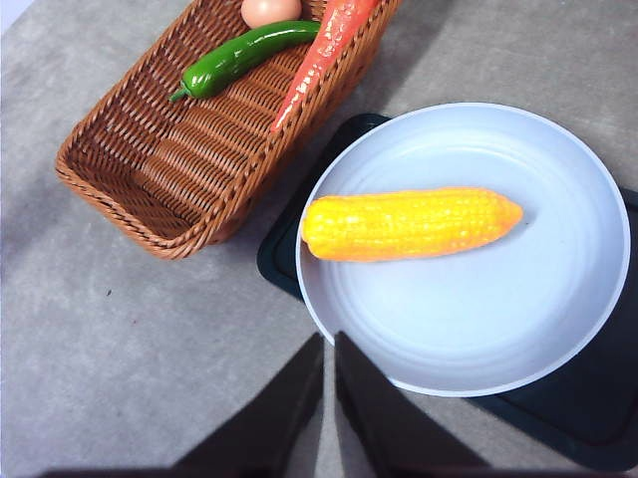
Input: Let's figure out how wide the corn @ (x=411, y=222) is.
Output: Around 0.044 m
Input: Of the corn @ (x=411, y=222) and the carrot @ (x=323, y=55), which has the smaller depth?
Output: The corn
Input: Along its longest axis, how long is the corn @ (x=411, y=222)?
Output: Around 0.138 m
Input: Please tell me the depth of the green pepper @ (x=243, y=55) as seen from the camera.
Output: Around 0.405 m
